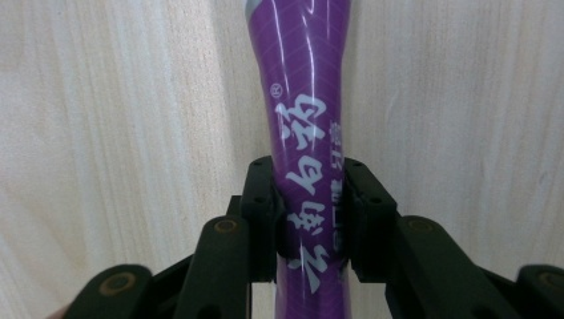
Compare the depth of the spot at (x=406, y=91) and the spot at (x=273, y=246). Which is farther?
The spot at (x=406, y=91).
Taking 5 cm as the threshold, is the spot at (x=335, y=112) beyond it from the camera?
Yep.
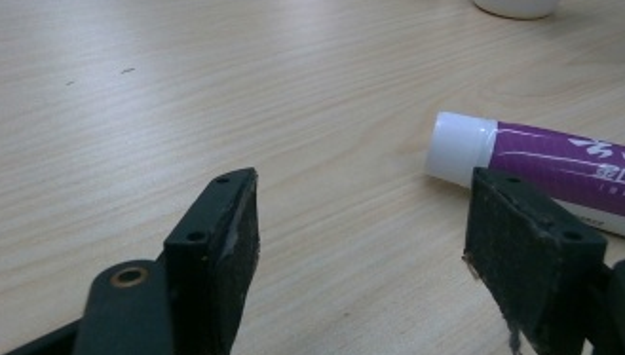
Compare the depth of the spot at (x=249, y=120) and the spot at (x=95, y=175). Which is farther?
The spot at (x=249, y=120).
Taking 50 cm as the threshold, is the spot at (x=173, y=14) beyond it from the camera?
Nope.
